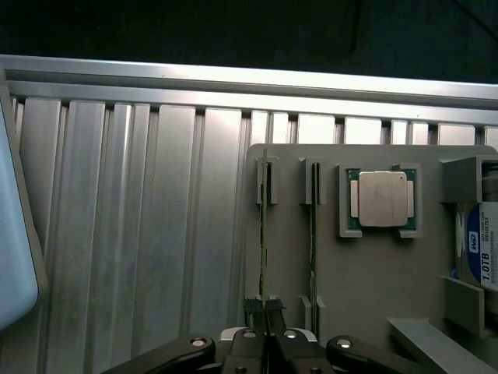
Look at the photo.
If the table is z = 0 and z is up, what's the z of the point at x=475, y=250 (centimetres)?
3.7 centimeters
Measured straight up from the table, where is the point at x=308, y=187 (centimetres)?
3.0 centimeters
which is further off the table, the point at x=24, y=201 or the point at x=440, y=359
the point at x=440, y=359
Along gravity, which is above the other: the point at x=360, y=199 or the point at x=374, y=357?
the point at x=374, y=357
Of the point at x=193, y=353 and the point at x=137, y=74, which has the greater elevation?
the point at x=193, y=353
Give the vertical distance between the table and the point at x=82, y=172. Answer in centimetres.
0.0 centimeters
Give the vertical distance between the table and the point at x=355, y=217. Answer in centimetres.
2.0 centimeters
